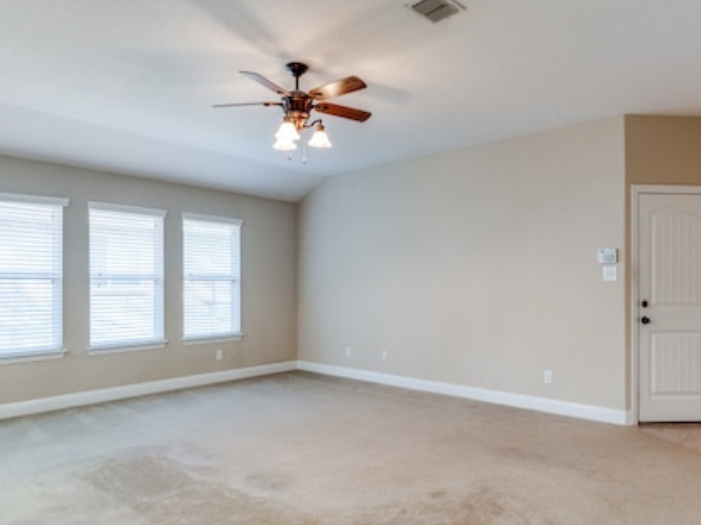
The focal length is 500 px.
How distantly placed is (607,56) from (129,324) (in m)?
5.44

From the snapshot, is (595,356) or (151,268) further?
(151,268)

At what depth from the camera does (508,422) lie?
4.61 metres

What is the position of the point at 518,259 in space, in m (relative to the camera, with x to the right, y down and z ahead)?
(1.79, -0.01, 5.37)

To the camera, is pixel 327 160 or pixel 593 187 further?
pixel 327 160

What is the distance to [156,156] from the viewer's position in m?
5.83

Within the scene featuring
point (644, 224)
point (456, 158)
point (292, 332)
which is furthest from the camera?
point (292, 332)

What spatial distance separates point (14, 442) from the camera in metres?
4.16

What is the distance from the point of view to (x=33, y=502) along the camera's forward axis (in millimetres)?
2972

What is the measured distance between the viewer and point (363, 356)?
22.5 ft

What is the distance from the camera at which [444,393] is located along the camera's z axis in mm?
5857

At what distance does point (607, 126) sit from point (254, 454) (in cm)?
431

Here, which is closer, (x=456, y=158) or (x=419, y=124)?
(x=419, y=124)

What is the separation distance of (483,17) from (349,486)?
2970 millimetres

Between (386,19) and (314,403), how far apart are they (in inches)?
152

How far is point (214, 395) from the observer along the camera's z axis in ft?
19.5

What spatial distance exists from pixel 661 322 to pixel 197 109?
4.66 metres

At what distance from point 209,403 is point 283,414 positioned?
3.30ft

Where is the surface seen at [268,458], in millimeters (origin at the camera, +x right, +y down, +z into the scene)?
(-632, 1513, 3749)

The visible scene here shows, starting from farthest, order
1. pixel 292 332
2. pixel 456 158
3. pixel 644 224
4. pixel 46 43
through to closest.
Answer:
pixel 292 332 → pixel 456 158 → pixel 644 224 → pixel 46 43

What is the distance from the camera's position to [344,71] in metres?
3.80

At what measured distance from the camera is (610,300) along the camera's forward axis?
472 cm

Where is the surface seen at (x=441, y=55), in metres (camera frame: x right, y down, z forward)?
(0.61, -1.36, 3.52)
